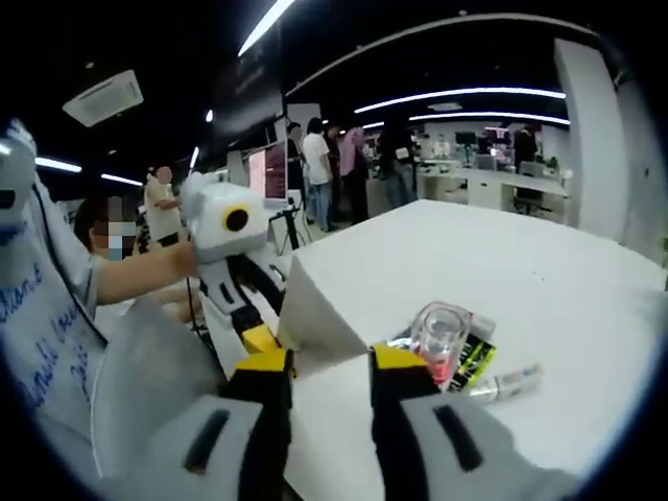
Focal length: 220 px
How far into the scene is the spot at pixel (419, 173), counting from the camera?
The camera sees the spot at pixel (419, 173) at a depth of 2377 mm.
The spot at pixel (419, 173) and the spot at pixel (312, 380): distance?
The real-world distance between the spot at pixel (419, 173) and the spot at pixel (312, 380) is approximately 2602 mm.
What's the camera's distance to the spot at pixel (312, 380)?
The depth at the spot at pixel (312, 380) is 270 mm.
